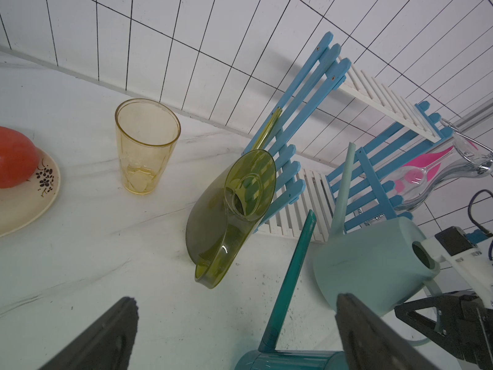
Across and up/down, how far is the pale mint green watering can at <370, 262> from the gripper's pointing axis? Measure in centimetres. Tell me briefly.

Move the gripper 23.7 centimetres right and 17.2 centimetres down.

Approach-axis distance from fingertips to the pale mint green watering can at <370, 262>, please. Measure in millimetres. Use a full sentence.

The pale mint green watering can at <370, 262> lies ahead of the gripper tips, along the gripper axis, by 187 millimetres.

